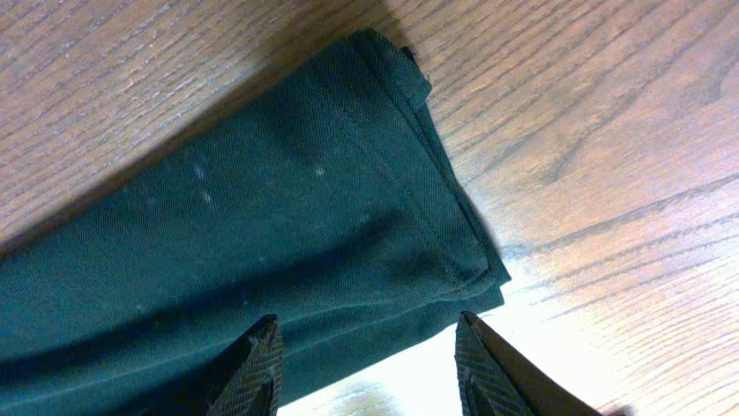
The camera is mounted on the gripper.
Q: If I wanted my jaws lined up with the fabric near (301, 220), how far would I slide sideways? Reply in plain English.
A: Just about 29 mm left.
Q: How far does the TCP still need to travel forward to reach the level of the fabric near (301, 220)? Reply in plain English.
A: Still 76 mm.
